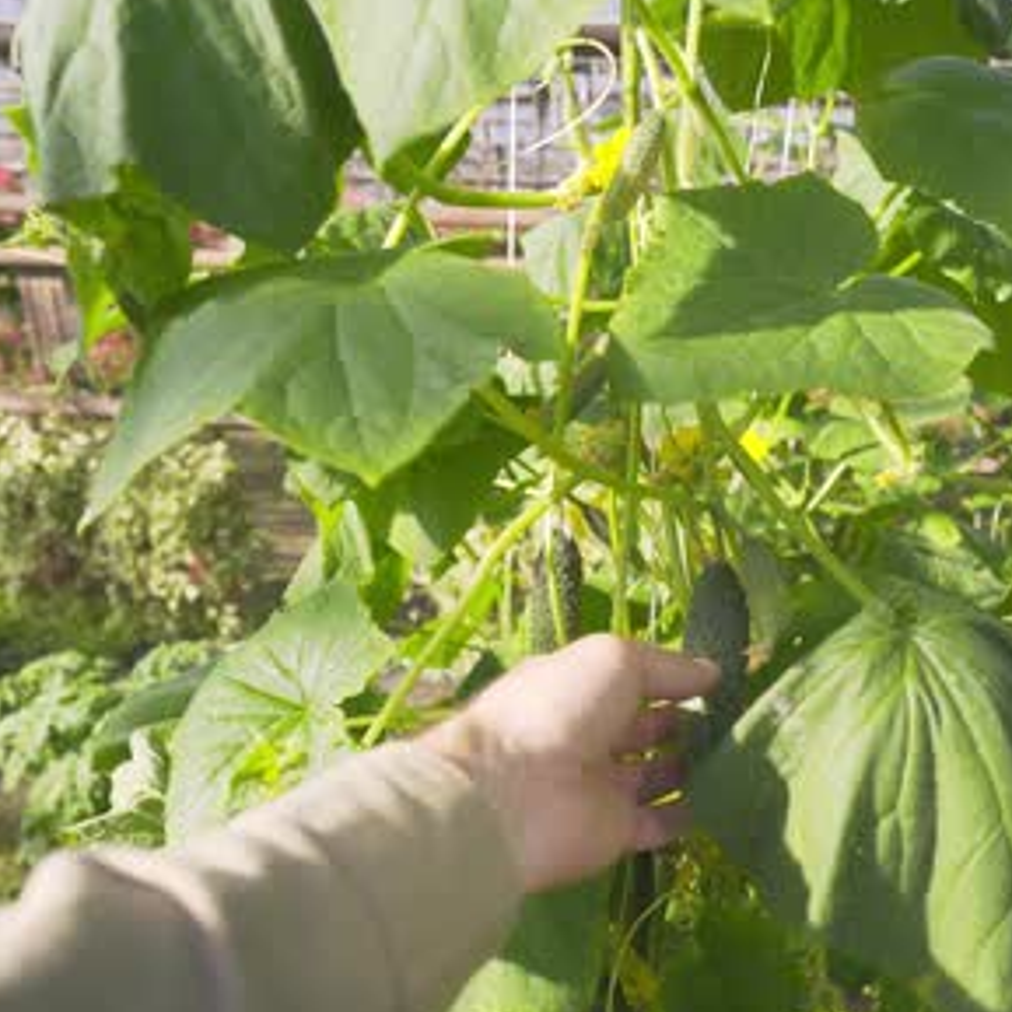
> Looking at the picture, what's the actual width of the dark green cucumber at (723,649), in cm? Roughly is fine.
3 cm
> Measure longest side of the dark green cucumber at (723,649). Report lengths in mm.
99 mm
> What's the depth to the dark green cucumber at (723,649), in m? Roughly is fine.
0.99 m
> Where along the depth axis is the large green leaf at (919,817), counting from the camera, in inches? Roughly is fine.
35 in
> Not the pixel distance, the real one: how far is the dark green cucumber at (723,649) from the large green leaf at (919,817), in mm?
160 mm
